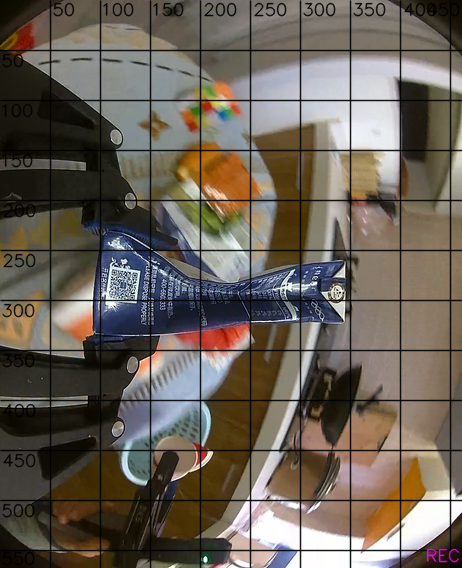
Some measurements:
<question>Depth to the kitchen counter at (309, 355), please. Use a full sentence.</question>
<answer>In this image, the depth of the kitchen counter at (309, 355) is roughly 50.2 centimeters.</answer>
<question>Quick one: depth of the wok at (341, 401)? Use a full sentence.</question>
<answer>The distance from the camera to the wok at (341, 401) comes out to 54.6 centimeters.</answer>
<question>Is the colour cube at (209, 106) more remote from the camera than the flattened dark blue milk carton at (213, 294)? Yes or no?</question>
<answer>Yes.</answer>
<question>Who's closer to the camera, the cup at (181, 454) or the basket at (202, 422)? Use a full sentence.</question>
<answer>When the cup at (181, 454) and the basket at (202, 422) are compared by distance to the camera, the closer is the cup.</answer>
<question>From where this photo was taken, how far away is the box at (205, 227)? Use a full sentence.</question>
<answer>Relative to the camera, the box at (205, 227) sits at a depth of 24.0 centimeters.</answer>
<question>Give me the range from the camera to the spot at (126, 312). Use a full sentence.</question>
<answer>The spot at (126, 312) lies at roughly 8.0 centimeters from the camera.</answer>
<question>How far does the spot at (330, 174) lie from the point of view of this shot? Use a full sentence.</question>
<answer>The range from the camera to the spot at (330, 174) is 50.8 centimeters.</answer>
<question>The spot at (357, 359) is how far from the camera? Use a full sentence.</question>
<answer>The picture puts the spot at (357, 359) at a depth of 85.3 centimeters.</answer>
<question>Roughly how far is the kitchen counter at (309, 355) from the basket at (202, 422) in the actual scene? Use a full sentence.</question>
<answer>The basket at (202, 422) lies at a distance from the kitchen counter at (309, 355) of about 32.9 centimeters.</answer>
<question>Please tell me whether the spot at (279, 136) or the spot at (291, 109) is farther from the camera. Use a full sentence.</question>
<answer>Between the spot at (279, 136) and the spot at (291, 109), the greater distance from the camera belongs to the spot at (279, 136).</answer>
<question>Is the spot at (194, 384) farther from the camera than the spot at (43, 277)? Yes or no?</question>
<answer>Yes.</answer>
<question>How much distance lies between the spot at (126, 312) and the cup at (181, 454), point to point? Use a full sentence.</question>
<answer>A straight line from the spot at (126, 312) to the cup at (181, 454) would be 20.0 centimeters long.</answer>
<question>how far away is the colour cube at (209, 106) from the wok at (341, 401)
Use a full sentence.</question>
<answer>The vector from the wok at (341, 401) to the colour cube at (209, 106) has a length of 77.7 centimeters.</answer>
